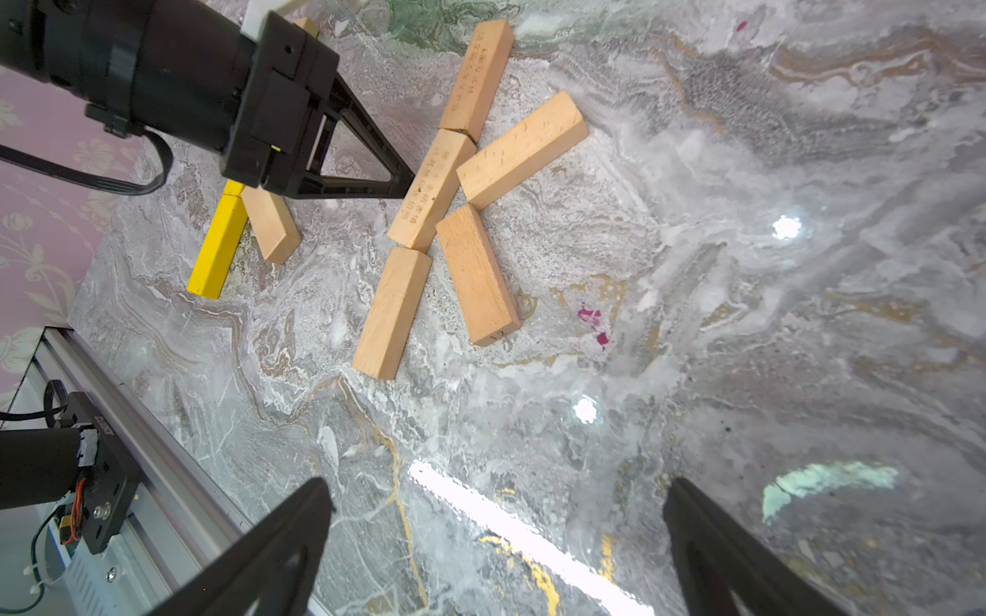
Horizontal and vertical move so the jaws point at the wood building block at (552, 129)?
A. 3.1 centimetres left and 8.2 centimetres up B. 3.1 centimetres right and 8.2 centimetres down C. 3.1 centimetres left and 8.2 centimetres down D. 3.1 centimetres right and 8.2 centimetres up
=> D
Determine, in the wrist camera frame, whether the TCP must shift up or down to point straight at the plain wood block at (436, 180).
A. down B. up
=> B
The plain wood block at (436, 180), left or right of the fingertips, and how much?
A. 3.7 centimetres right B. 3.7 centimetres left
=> B
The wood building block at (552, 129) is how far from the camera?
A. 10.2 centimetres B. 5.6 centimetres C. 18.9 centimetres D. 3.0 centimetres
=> C
